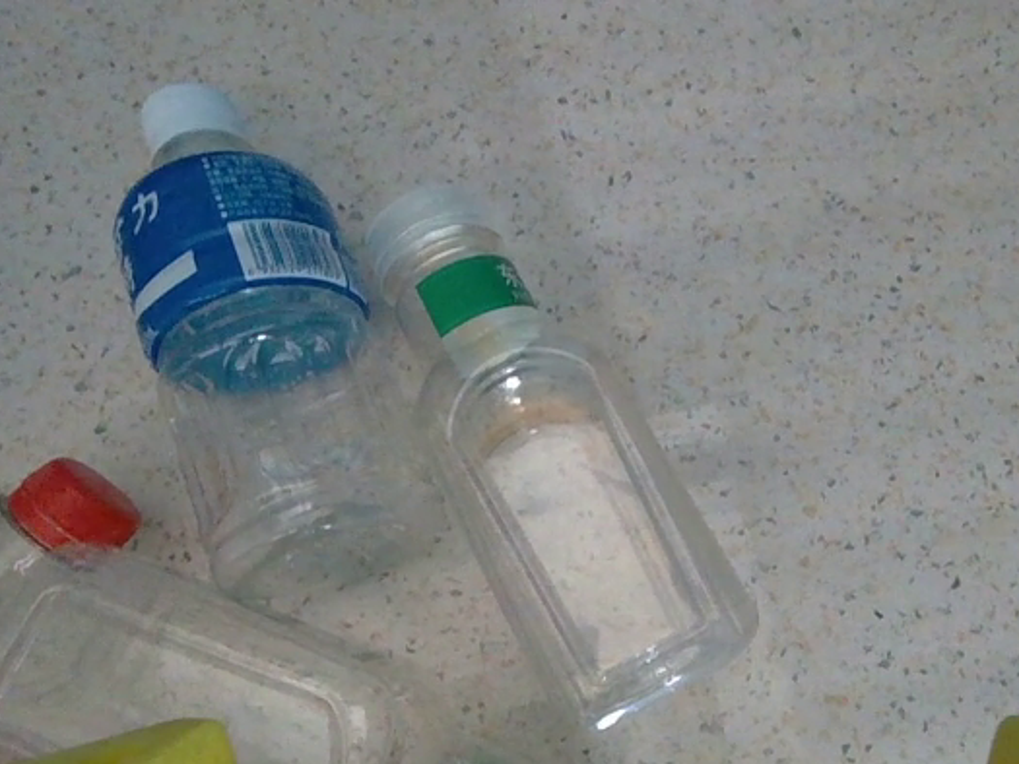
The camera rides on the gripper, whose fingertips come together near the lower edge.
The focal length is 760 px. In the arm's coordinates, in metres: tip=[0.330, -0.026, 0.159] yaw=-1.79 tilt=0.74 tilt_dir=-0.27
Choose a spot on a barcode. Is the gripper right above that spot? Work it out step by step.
Barcode: at (284, 249)
Spot straight below the gripper: (592, 723)
Offset right in the picture ≈ -0.083 m
Offset up in the picture ≈ 0.126 m
Picture right, in the arm's axes = (cos(yaw), sin(yaw)) = (cos(-1.79), sin(-1.79)) = (-0.217, -0.976)
Picture up, in the arm's axes = (-sin(yaw), cos(yaw)) = (0.976, -0.217)
Move = offset right * picture right + offset up * picture up = -0.083 * (-0.217, -0.976) + 0.126 * (0.976, -0.217) = (0.141, 0.054) m
Goal = tip + move = (0.330, -0.026) + (0.141, 0.054) = (0.471, 0.028) m
Distance to move = sqrt(0.141^2 + 0.054^2) = 0.151 m
Lined up (within 0.02 m)? 0.151 >= 0.02, so no
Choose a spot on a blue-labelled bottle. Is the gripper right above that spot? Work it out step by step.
Blue-labelled bottle: at (245, 291)
Spot straight below the gripper: (592, 723)
Offset right in the picture ≈ -0.091 m
Offset up in the picture ≈ 0.111 m
Picture right, in the arm's axes = (cos(yaw), sin(yaw)) = (cos(-1.79), sin(-1.79)) = (-0.217, -0.976)
Picture up, in the arm's axes = (-sin(yaw), cos(yaw)) = (0.976, -0.217)
Move = offset right * picture right + offset up * picture up = -0.091 * (-0.217, -0.976) + 0.111 * (0.976, -0.217) = (0.128, 0.065) m
Goal = tip + move = (0.330, -0.026) + (0.128, 0.065) = (0.458, 0.039) m
Distance to move = sqrt(0.128^2 + 0.065^2) = 0.144 m
Lined up (within 0.02 m)? 0.144 >= 0.02, so no
